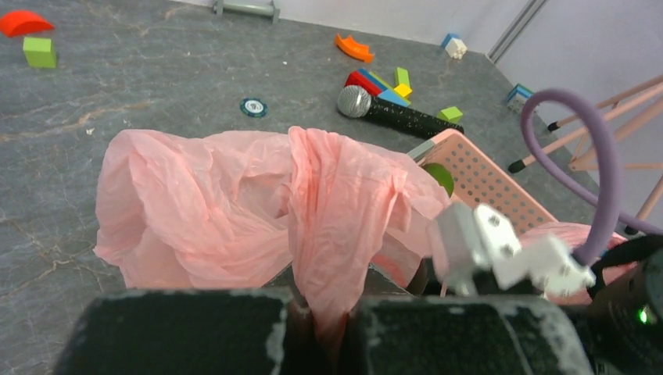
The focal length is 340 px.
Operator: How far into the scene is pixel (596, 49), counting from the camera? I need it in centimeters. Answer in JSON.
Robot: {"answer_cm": 76.1}
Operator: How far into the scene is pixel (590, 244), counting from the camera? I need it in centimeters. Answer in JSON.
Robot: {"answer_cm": 13.1}
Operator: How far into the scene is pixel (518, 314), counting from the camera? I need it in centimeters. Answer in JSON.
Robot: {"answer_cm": 3.2}
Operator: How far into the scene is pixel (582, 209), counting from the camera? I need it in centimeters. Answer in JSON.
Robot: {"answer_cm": 65.1}
